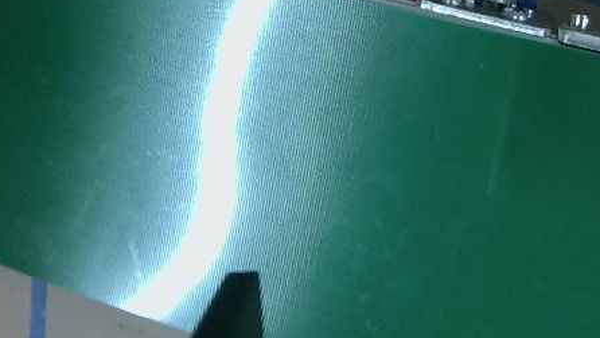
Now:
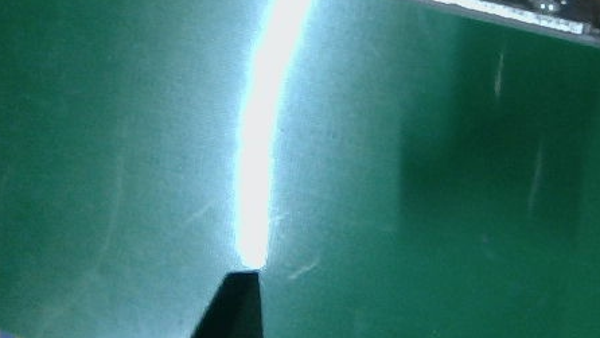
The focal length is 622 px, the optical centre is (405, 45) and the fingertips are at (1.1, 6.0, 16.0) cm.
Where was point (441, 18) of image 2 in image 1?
[440, 25]
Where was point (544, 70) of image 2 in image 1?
[515, 63]
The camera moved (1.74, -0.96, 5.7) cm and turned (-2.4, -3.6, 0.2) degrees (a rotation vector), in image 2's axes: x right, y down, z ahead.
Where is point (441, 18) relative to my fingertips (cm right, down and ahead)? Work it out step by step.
Match in image 1: (440, 25)
Lens distortion: small
Without the rotation = (440, 25) rotated by (2.4, 3.6, -0.2) degrees = (479, -2)
Shift in x = 479 - 441 = 38 px
Pixels from centre = 479 - 405 = 74 px
Depth = (focal length * move right - pixels from centre * move ahead) / shift = (622 * 1.74 - 74 * 5.7) / 38 = (1082.28 - 421.8) / 38 = 660.48 / 38 = 17.4 cm
Right of the camera = (x - centre x) * depth / focal length = (441 - 405) * 17.4 / 622 = 1.0 cm
Down from the camera = (y - centre y) * depth / focal length = (18 - 45) * 17.4 / 622 = -0.8 cm
Offset = (right, down, depth) - fingertips = (1.0, -0.8, 17.4) - (1.1, 6.0, 16.0) = (-0.1, -6.8, 1.4) cm
Between the fingers? no
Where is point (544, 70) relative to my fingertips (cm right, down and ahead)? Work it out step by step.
Match in image 1: (515, 63)
Lens distortion: small
Without the rotation = (515, 63) rotated by (2.4, 3.6, -0.2) degrees = (556, 37)
Shift in y = 37 - 70 = -33 px
Pixels from centre = 37 - 45 = -8 px
Depth = (focal length * move down - pixels from centre * move ahead) / shift = (622 * (-0.96) - (-8) * 5.7) / (-33) = (-597.12 - (-45.6)) / (-33) = -551.52 / (-33) = 16.7 cm
Right of the camera = (x - centre x) * depth / focal length = (544 - 405) * 16.7 / 622 = 3.7 cm
Down from the camera = (y - centre y) * depth / focal length = (70 - 45) * 16.7 / 622 = 0.7 cm
Offset = (right, down, depth) - fingertips = (3.7, 0.7, 16.7) - (1.1, 6.0, 16.0) = (2.6, -5.3, 0.7) cm
Between the fingers? no
